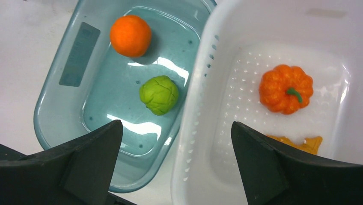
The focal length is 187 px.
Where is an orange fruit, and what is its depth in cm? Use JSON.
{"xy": [131, 35], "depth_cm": 31.4}
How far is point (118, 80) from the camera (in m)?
0.39
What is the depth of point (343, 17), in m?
0.24
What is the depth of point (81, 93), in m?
0.40
